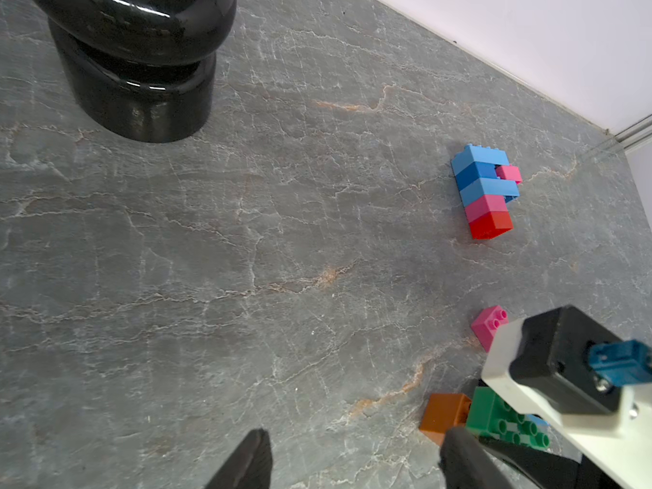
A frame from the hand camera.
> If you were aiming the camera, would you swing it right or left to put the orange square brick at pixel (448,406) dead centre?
right
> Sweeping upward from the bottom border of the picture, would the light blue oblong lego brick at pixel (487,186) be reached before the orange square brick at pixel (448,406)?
no
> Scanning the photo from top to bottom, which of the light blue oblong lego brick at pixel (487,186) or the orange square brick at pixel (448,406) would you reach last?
the orange square brick
